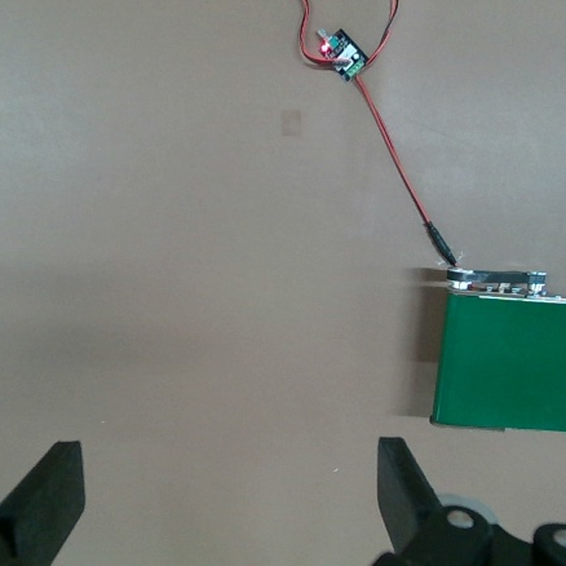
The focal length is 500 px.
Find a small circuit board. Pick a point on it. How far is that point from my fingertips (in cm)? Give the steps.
Where the fingertips would meet: at (233, 450), depth ≈ 16.4 cm
Small circuit board: at (336, 45), depth ≈ 56.4 cm
Ahead = object depth - fingertip depth = 56.4 - 16.4 = 40.0 cm
Right of the fingertips ≈ 9.1 cm
Down from the fingertips ≈ -30.6 cm
Total distance = sqrt(ahead^2 + right^2 + down^2) = sqrt(40.0^2 + 9.1^2 + (-30.6)^2) = 51.2 cm
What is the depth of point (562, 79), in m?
0.576
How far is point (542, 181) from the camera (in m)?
0.592
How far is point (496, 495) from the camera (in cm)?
64.5
